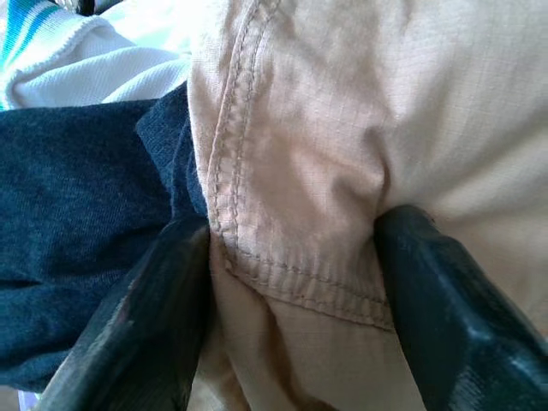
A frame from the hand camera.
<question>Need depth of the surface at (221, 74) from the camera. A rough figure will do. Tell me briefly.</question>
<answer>I'd say 9 cm.</answer>
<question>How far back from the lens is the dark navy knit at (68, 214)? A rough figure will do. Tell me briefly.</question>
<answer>Around 9 cm.</answer>
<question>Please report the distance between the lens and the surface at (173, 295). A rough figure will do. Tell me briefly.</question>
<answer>The surface at (173, 295) sits about 6 cm away.</answer>
